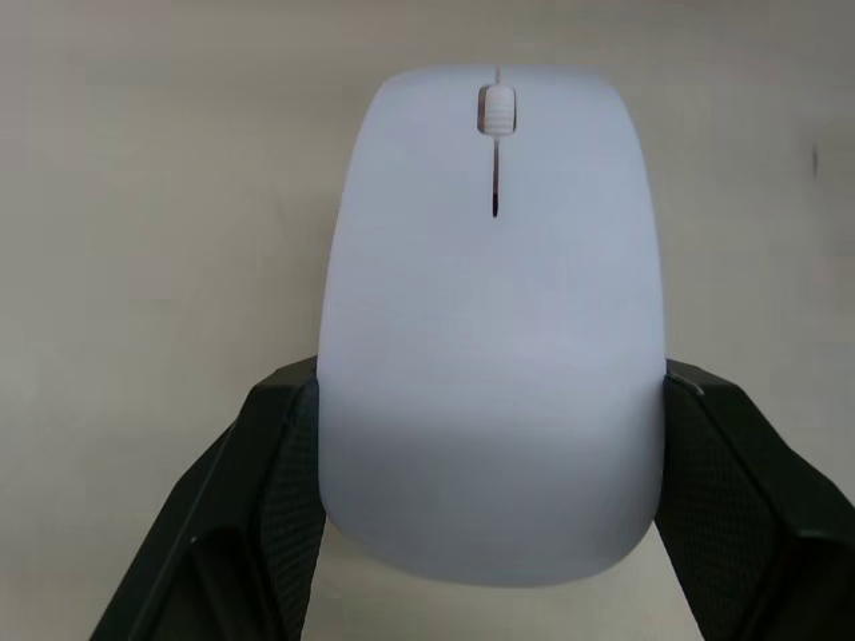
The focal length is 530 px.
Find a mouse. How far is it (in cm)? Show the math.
Position in the image: (490, 346)
Opposite edges: (321, 325), (663, 325)
Apparent size = 663 − 321 = 342 px
True size ≈ 5.4 cm
Depth = focal length × true size ÷ apparent size = 530 × 5.4 ÷ 342 = 8.4 cm
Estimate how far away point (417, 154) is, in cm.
9.6
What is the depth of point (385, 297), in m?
0.082
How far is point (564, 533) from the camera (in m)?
0.077
